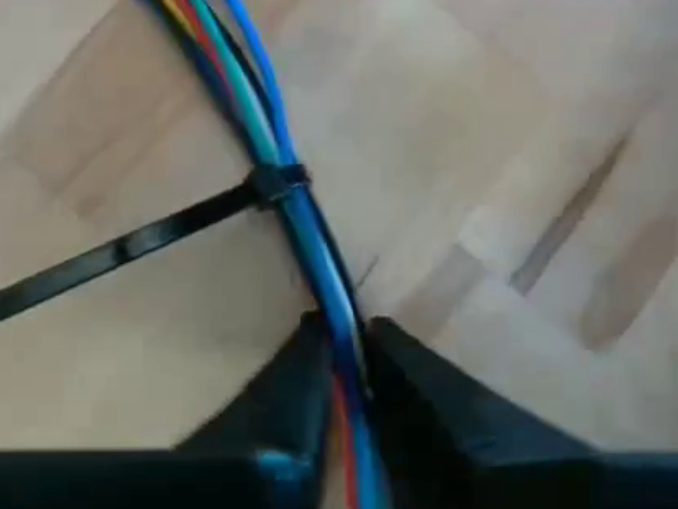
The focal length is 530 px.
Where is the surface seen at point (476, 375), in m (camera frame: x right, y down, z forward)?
(0.028, 0.025, 0.111)

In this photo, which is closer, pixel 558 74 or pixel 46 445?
pixel 46 445

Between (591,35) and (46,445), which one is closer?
(46,445)

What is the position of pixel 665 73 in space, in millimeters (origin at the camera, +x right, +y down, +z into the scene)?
(72, -40, 123)

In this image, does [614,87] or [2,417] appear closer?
[2,417]

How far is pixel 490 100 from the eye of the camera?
117 millimetres

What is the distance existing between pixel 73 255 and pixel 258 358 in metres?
0.043

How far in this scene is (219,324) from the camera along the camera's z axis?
106 mm

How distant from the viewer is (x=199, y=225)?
10.5cm

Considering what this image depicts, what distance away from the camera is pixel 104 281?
10.3cm

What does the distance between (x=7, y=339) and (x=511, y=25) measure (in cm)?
12.5

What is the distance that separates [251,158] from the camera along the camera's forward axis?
109mm

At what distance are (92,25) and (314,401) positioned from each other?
92mm

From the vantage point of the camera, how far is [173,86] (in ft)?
0.356

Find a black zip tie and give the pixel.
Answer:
(23,301)

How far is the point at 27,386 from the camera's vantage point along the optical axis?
0.328ft

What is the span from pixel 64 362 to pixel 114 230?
28 millimetres

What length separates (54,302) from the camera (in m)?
0.102
